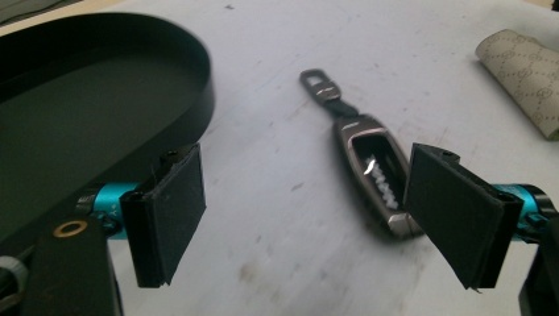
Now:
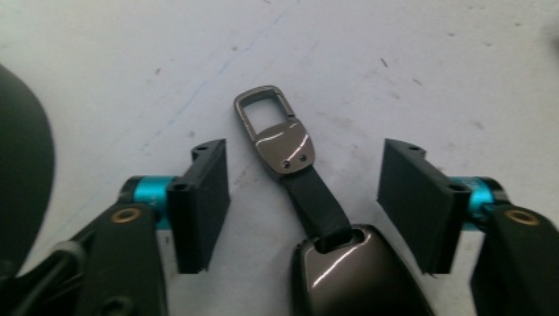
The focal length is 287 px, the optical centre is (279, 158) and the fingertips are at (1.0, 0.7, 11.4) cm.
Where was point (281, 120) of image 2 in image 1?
[324, 85]
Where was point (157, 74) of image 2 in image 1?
[259, 63]
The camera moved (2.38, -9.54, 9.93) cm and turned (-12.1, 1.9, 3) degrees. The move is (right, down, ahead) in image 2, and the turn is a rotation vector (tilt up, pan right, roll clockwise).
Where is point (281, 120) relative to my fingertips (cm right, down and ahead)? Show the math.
Match in image 1: (324, 85)
Lens distortion: small
With the camera's turn undone = (324, 85) rotated by (12.1, -1.9, -3) degrees = (312, 14)
Parallax in y = 14 - 120 = -106 px
Pixels from centre = 14 - 158 = -144 px
Depth = (focal length * move down - pixels from centre * move ahead) / parallax = (287 * (-9.54) - (-144) * 9.93) / (-106) = (-2737.98 - (-1429.92)) / (-106) = -1308.06 / (-106) = 12.3 cm
Right of the camera = (x - centre x) * depth / focal length = (281 - 279) * 12.3 / 287 = 0.1 cm
Down from the camera = (y - centre y) * depth / focal length = (120 - 158) * 12.3 / 287 = -1.6 cm
Offset = (right, down, depth) - fingertips = (0.1, -1.6, 12.3) - (1.0, 0.7, 11.4) = (-0.9, -2.3, 0.9) cm
Would closing now pinch that exact spot? no
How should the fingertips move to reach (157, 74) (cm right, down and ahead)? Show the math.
Match in image 1: (259, 63)
Lens distortion: small
With the camera's turn undone = (259, 63) rotated by (12.1, -1.9, -3) degrees = (240, -9)
Parallax in x = 240 - 157 = 83 px
Pixels from centre = 240 - 279 = -39 px
Depth = (focal length * move right - pixels from centre * move ahead) / parallax = (287 * 2.38 - (-39) * 9.93) / 83 = (683.06 - (-387.27)) / 83 = 1070.33 / 83 = 12.9 cm
Right of the camera = (x - centre x) * depth / focal length = (157 - 279) * 12.9 / 287 = -5.5 cm
Down from the camera = (y - centre y) * depth / focal length = (74 - 158) * 12.9 / 287 = -3.8 cm
Offset = (right, down, depth) - fingertips = (-5.5, -3.8, 12.9) - (1.0, 0.7, 11.4) = (-6.5, -4.5, 1.5) cm
Would closing now pinch that exact spot? no
